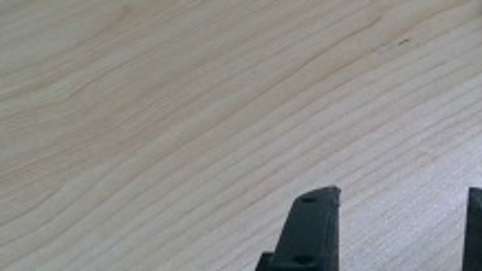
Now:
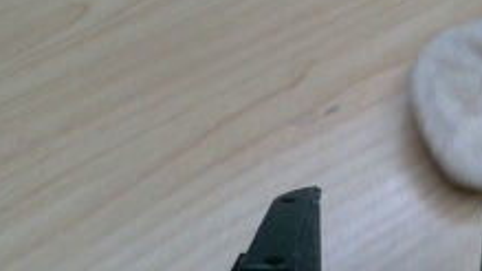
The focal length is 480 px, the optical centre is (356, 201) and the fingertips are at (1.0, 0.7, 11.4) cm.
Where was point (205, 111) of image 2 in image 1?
[304, 46]
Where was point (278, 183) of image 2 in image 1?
[365, 94]
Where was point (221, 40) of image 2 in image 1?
out of view
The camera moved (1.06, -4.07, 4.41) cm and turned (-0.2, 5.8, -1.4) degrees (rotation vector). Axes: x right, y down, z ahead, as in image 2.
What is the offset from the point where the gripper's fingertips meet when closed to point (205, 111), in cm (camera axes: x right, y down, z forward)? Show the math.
In image 1: (304, 46)
Lens distortion: small
With the camera's turn undone = (304, 46) rotated by (0.2, -5.8, 1.4) degrees = (258, 40)
Parallax in y = 40 - 111 = -71 px
Pixels from centre = 40 - 201 = -161 px
Depth = (focal length * move down - pixels from centre * move ahead) / parallax = (480 * (-4.07) - (-161) * 4.41) / (-71) = (-1953.6 - (-710.01)) / (-71) = -1243.59 / (-71) = 17.5 cm
Right of the camera = (x - centre x) * depth / focal length = (205 - 356) * 17.5 / 480 = -5.5 cm
Down from the camera = (y - centre y) * depth / focal length = (111 - 201) * 17.5 / 480 = -3.3 cm
Offset = (right, down, depth) - fingertips = (-5.5, -3.3, 17.5) - (1.0, 0.7, 11.4) = (-6.5, -4.0, 6.1) cm
Between the fingers? no
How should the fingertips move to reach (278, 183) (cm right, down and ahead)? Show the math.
In image 1: (365, 94)
Lens distortion: small
With the camera's turn undone = (365, 94) rotated by (0.2, -5.8, 1.4) degrees = (319, 92)
Parallax in y = 92 - 183 = -91 px
Pixels from centre = 92 - 201 = -109 px
Depth = (focal length * move down - pixels from centre * move ahead) / parallax = (480 * (-4.07) - (-109) * 4.41) / (-91) = (-1953.6 - (-480.69)) / (-91) = -1472.91 / (-91) = 16.2 cm
Right of the camera = (x - centre x) * depth / focal length = (278 - 356) * 16.2 / 480 = -2.6 cm
Down from the camera = (y - centre y) * depth / focal length = (183 - 201) * 16.2 / 480 = -0.6 cm
Offset = (right, down, depth) - fingertips = (-2.6, -0.6, 16.2) - (1.0, 0.7, 11.4) = (-3.6, -1.3, 4.8) cm
Between the fingers? no
